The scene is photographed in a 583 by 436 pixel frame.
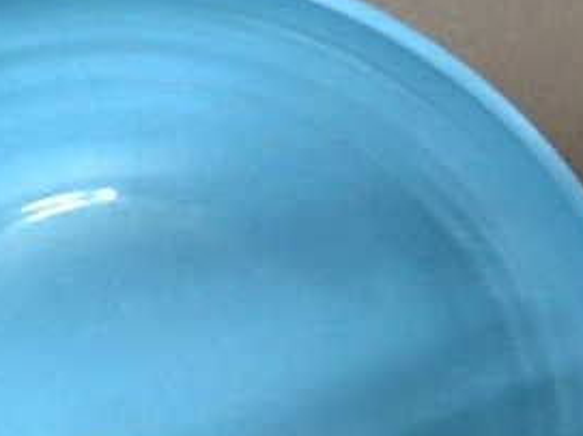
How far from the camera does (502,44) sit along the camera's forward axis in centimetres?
16.0

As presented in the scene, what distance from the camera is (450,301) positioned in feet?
0.512

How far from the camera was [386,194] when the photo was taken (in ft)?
0.500

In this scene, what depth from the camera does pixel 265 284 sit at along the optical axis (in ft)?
0.519

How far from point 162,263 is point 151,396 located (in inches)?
1.03

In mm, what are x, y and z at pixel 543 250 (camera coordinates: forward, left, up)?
(146, -45, -6)

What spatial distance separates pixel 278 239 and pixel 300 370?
2.6 cm

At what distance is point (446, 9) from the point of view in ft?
0.521

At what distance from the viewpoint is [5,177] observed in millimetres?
155

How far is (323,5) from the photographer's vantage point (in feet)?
0.439

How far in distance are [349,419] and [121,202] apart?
59 millimetres

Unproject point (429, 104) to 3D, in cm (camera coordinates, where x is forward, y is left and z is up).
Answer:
(14.2, -2.3, 1.9)

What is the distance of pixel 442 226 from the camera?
0.152 metres

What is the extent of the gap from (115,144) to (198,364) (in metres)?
0.043

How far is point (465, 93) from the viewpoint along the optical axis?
0.138 meters

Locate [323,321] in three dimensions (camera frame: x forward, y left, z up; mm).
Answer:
(159, -6, -20)
